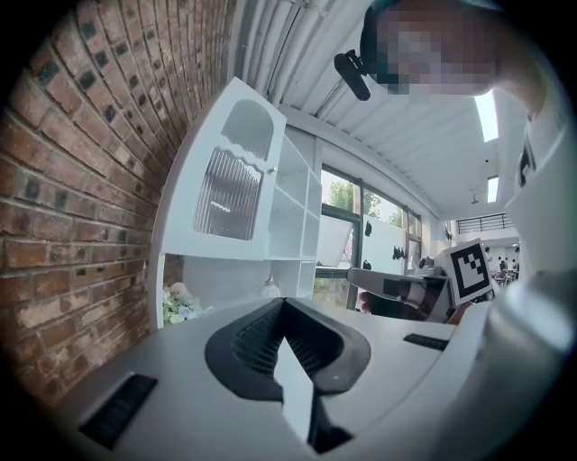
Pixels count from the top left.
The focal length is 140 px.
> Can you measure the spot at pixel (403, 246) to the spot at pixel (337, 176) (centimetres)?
My estimate is 235 centimetres.
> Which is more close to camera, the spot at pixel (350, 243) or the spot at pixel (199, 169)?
Pretty sure it's the spot at pixel (199, 169).
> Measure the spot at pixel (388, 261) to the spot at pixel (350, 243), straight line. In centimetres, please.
111 centimetres or so.
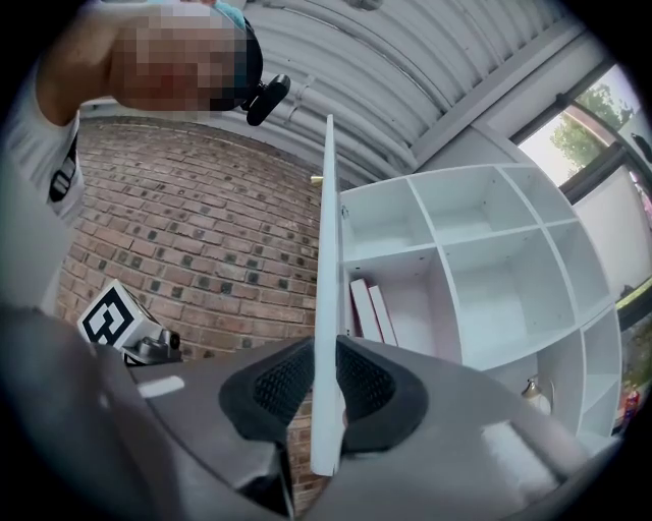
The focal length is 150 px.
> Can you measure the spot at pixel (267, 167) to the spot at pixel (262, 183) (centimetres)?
My estimate is 17 centimetres.
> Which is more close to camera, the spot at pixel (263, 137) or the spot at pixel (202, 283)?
Pretty sure it's the spot at pixel (202, 283).
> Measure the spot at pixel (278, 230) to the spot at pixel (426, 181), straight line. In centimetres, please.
67 centimetres or so.
